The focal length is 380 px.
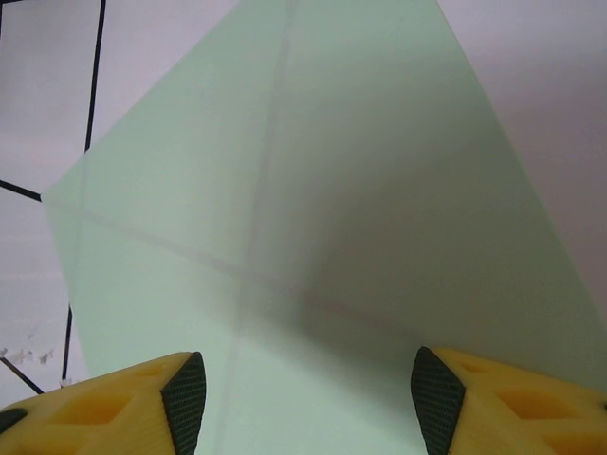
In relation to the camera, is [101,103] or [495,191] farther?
[101,103]

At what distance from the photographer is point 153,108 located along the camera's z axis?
0.143m

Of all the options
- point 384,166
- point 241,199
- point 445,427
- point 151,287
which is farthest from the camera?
point 151,287

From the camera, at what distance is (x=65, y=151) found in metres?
0.176

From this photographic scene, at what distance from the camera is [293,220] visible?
112mm

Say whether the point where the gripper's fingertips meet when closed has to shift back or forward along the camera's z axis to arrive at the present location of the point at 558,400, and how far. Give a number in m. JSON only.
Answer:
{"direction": "back", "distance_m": 0.028}

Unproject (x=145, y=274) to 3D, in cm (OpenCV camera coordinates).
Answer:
(-6.2, 1.7, 14.8)

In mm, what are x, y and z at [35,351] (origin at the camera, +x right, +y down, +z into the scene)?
(-142, 63, 197)

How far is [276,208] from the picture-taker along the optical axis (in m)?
0.115

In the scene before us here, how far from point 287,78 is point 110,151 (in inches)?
3.57

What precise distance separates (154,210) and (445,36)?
114 millimetres

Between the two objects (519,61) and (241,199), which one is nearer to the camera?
(519,61)

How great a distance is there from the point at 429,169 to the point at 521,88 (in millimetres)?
25

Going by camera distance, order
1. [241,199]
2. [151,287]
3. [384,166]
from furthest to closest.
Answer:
[151,287]
[241,199]
[384,166]

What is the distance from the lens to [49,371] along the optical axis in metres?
0.189

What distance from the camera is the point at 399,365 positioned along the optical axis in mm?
97

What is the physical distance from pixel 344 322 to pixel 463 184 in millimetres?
48

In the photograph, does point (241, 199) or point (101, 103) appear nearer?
point (241, 199)

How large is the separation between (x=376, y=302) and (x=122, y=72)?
13.6cm

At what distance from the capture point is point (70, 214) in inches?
6.90

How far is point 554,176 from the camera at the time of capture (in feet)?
0.257

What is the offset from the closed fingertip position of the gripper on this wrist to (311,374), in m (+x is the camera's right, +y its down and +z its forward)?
(0.000, 0.008, 0.017)

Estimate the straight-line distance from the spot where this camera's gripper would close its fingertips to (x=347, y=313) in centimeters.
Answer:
1.9

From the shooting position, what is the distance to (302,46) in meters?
0.109

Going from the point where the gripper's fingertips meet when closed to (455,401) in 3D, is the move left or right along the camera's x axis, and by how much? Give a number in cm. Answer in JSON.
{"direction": "right", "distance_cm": 2.7}

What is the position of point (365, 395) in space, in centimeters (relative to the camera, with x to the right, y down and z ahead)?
(1.7, 4.5, 10.2)

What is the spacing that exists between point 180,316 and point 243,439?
0.048 m
